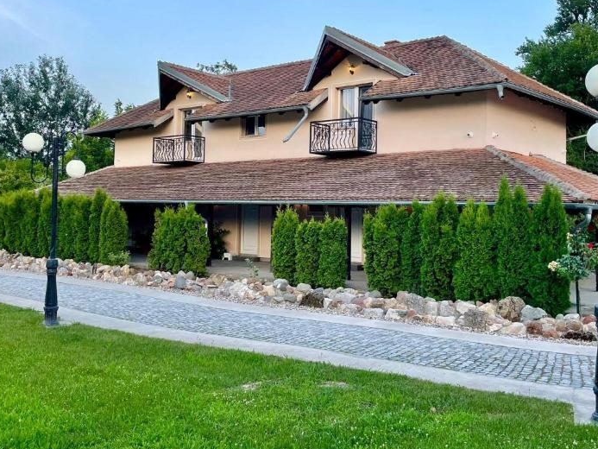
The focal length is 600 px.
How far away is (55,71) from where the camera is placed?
58690mm

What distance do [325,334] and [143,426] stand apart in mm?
5106

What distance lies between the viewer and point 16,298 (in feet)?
44.5

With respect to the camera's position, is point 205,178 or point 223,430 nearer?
point 223,430

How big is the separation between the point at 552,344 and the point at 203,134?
16898 millimetres

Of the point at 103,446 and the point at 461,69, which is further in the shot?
the point at 461,69

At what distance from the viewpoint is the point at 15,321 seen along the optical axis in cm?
1042

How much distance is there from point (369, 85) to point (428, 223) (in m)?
7.49

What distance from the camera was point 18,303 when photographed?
12777mm

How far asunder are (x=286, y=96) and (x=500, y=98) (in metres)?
7.69

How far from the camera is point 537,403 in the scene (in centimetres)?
619

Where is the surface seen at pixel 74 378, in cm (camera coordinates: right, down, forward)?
(-250, 171, 679)

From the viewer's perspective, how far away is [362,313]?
1214cm

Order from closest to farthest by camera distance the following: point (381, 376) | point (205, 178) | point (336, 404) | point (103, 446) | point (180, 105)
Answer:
point (103, 446) < point (336, 404) < point (381, 376) < point (205, 178) < point (180, 105)

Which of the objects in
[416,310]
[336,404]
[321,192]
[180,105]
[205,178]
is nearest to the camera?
[336,404]

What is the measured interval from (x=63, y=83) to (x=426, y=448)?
6130 cm

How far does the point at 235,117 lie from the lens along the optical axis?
71.1 feet

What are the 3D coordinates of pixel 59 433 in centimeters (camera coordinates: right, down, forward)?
(-197, 171, 504)

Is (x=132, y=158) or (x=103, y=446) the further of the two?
(x=132, y=158)

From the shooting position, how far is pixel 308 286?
14.4 m

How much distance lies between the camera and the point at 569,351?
8.94 m

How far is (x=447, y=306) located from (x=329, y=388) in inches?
234

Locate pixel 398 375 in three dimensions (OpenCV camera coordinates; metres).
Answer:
(1.18, 1.78, 7.28)
